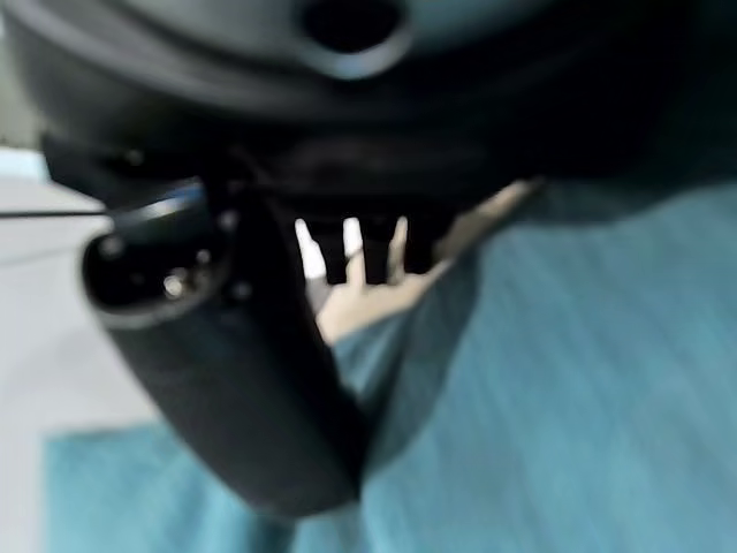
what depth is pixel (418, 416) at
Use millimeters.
71
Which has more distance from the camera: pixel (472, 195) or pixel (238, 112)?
pixel (472, 195)
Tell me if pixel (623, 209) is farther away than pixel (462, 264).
no
